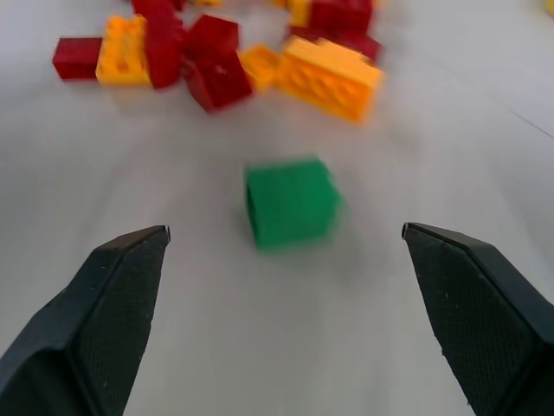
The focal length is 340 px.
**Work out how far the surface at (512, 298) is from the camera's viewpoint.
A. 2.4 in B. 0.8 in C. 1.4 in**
A

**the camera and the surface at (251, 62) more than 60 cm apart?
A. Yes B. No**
B

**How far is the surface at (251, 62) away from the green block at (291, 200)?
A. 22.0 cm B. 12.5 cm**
B

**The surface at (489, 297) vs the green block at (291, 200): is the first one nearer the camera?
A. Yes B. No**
A

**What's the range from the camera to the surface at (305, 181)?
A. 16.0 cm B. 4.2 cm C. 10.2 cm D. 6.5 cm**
A

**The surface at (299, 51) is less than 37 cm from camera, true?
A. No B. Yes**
B

